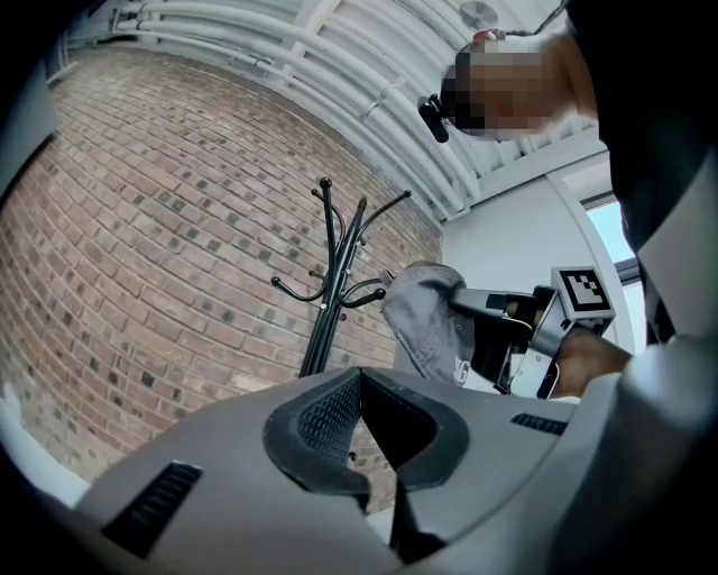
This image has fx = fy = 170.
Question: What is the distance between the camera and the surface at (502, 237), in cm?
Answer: 105.2

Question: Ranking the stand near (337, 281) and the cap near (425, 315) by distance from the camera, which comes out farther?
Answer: stand

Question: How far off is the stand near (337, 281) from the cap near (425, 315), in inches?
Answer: 8.6

